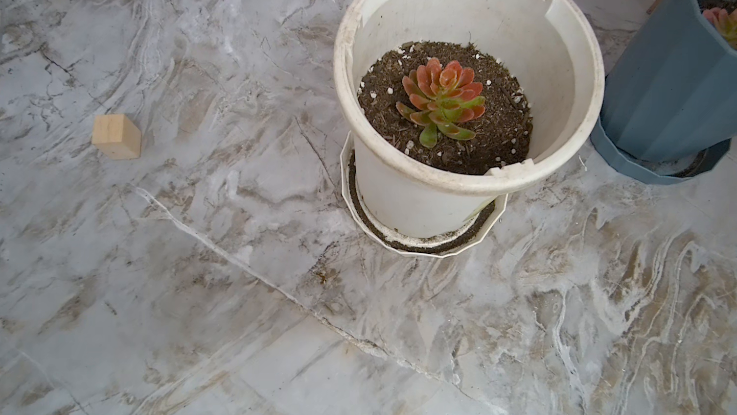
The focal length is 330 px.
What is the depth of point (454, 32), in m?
0.257
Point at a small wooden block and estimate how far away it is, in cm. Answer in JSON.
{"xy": [116, 135], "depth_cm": 31.9}
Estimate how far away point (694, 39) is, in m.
0.240
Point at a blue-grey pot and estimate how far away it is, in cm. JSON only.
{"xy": [687, 92], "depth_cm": 25.6}
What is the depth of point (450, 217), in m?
0.260
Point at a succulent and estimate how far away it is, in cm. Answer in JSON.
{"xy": [443, 92], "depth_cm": 23.5}
